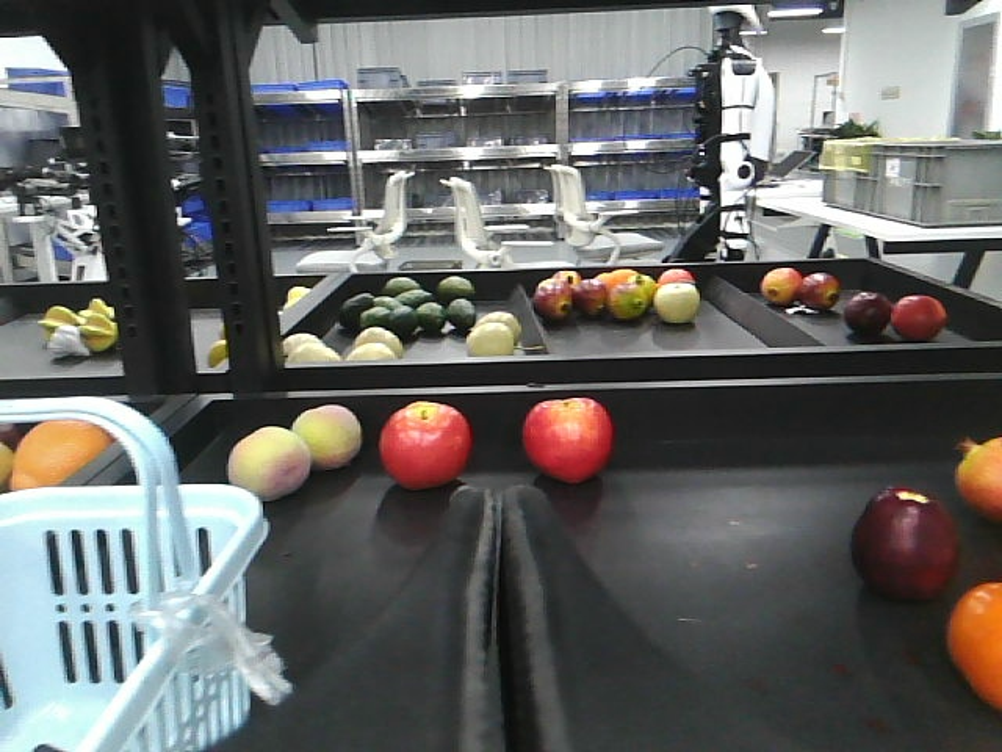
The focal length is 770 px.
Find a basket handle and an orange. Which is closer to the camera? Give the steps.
Basket handle: at (144, 442), depth ≈ 36.4 cm
Orange: at (976, 619), depth ≈ 50.3 cm
Comparison: 36.4 < 50.3
Answer: basket handle
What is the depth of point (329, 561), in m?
0.702
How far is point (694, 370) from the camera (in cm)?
103.2
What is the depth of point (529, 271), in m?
1.727
